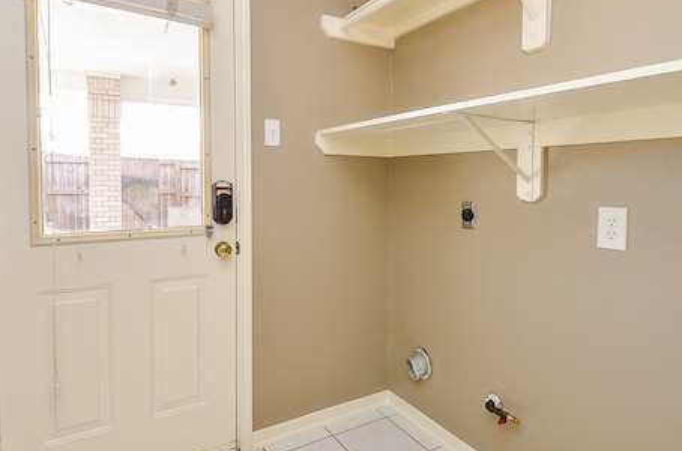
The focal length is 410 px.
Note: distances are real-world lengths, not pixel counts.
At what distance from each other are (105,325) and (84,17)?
115 cm

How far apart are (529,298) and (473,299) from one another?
268 millimetres

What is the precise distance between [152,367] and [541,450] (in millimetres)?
1514

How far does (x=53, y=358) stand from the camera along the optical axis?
4.94 feet

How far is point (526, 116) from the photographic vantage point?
1357 mm

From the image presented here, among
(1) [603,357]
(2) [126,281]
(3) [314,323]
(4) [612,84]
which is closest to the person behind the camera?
(4) [612,84]

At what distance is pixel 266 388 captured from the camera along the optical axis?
6.34 ft

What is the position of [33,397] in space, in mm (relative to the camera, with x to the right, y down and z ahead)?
(-1103, 614, 1487)

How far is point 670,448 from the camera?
1184mm

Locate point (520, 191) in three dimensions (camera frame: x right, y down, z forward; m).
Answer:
(0.66, -0.13, 1.50)

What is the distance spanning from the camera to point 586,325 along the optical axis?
4.46ft

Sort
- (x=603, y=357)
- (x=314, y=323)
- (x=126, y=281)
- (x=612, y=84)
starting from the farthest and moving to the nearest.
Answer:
(x=314, y=323) > (x=126, y=281) > (x=603, y=357) > (x=612, y=84)

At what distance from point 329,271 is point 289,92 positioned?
88cm

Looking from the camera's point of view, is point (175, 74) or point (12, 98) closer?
point (12, 98)

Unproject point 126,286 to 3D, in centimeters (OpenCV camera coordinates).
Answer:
(-84, 23, 161)

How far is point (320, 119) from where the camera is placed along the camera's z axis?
1.95 m

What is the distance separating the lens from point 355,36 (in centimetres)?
196

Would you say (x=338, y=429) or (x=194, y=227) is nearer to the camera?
(x=194, y=227)

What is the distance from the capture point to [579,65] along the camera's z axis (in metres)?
1.31

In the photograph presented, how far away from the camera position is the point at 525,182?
147 cm

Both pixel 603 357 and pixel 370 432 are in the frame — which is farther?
pixel 370 432

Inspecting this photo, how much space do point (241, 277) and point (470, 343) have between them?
1035mm

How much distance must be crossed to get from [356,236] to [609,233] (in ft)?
3.68
